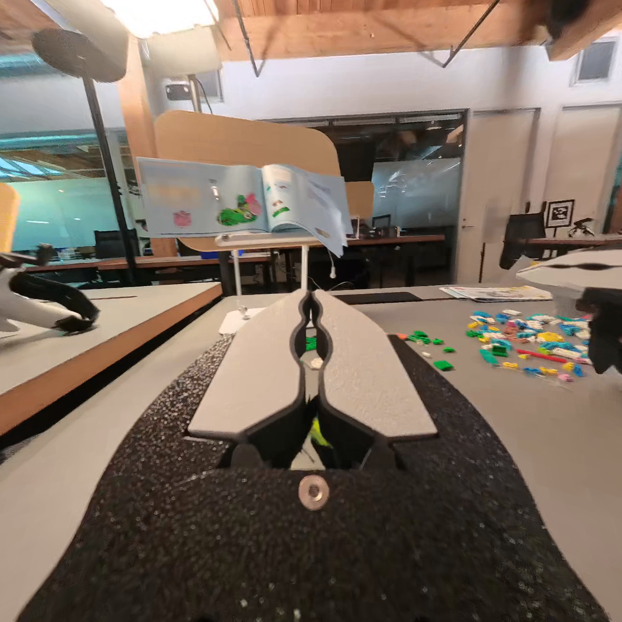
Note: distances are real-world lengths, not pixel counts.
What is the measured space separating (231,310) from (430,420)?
0.600m

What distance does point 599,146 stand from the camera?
367.0 centimetres

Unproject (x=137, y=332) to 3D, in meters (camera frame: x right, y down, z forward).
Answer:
(-0.254, 0.031, 0.382)

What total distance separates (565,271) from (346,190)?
64.57 inches

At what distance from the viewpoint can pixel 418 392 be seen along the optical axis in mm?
74

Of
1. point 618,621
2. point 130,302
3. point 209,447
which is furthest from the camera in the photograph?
point 130,302

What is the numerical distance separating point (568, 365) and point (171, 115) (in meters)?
0.657

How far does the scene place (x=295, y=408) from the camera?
0.229 ft

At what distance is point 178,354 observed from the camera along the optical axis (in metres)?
0.390

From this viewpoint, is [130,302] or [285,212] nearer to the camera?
[285,212]

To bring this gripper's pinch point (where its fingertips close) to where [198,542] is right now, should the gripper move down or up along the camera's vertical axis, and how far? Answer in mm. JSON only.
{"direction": "down", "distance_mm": 48}

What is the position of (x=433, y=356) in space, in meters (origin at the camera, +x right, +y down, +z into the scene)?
(0.163, 0.061, 0.347)

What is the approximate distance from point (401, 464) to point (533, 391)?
290 mm

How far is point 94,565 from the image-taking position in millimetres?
41

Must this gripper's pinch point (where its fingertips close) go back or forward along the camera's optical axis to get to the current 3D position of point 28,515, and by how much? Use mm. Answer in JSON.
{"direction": "forward", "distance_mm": 20}

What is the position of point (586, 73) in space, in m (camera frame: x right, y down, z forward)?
(3.576, -3.080, 3.387)

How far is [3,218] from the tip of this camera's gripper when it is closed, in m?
0.841

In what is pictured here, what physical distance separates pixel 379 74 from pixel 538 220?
2704mm

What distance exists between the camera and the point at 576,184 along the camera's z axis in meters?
3.813

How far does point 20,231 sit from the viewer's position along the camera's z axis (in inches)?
140.02

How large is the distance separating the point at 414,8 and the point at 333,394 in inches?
193.11

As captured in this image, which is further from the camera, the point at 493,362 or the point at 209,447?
the point at 493,362

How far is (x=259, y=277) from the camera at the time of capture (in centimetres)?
214.3

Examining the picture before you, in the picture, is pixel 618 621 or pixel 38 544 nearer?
pixel 618 621

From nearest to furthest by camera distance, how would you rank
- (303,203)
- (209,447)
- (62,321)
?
(209,447) < (62,321) < (303,203)

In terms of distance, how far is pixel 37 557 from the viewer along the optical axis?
141 mm

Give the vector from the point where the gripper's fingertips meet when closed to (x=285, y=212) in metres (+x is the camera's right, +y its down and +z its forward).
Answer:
(-0.043, -0.156, 0.293)
